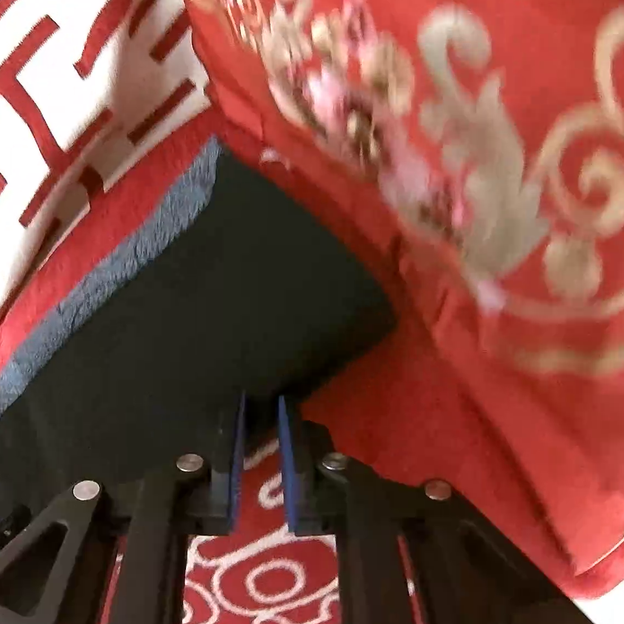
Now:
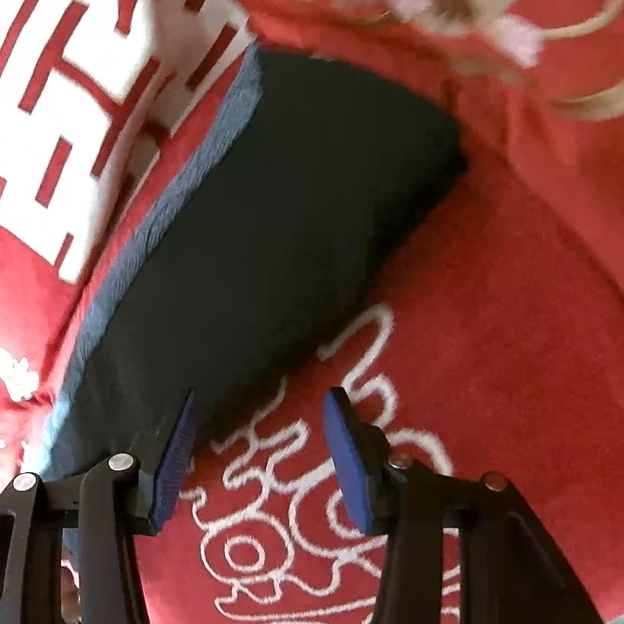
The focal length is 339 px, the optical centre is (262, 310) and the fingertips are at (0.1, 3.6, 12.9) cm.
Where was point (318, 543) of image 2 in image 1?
[240, 604]
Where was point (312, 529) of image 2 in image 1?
[233, 595]
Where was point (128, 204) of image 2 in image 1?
[51, 251]
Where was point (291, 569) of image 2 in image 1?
[216, 623]
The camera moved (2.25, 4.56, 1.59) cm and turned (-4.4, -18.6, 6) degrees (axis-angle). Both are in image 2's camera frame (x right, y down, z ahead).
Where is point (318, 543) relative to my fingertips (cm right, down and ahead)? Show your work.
In image 1: (240, 604)
Lens distortion: too large to triangulate
Depth by eye ~ 11.4 cm
Right of the camera ~ 2.3 cm
Down from the camera ~ 9.6 cm
From the fingertips = (right, down, depth) - fingertips = (2.3, 9.6, 11.4) - (0.1, 3.6, 12.9) = (2.2, 6.0, -1.5) cm
Between the fingers? no
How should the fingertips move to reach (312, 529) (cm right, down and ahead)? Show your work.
In image 1: (233, 595)
Lens distortion: too large to triangulate
Depth by eye ~ 11.8 cm
Right of the camera ~ 2.1 cm
Down from the camera ~ 9.1 cm
From the fingertips = (right, down, depth) - fingertips = (2.1, 9.1, 11.8) - (0.1, 3.6, 12.9) = (2.0, 5.5, -1.1) cm
Between the fingers? no
